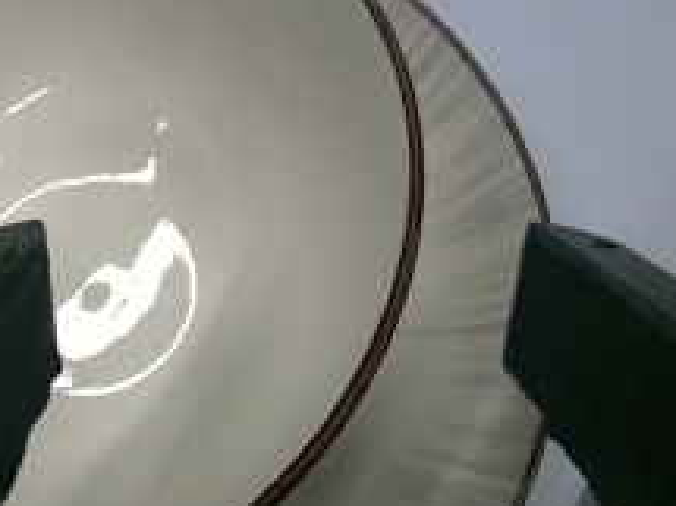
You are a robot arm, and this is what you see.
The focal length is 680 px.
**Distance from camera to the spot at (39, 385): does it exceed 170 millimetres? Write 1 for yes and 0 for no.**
0

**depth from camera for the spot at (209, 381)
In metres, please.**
Looks like 0.144 metres.

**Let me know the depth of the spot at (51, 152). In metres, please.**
Depth: 0.157 metres.

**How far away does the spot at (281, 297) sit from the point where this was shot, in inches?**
Its depth is about 5.8 inches.

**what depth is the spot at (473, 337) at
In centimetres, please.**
Estimated at 13.7 centimetres.

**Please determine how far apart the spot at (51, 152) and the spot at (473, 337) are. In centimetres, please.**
I'd say 10.5 centimetres.

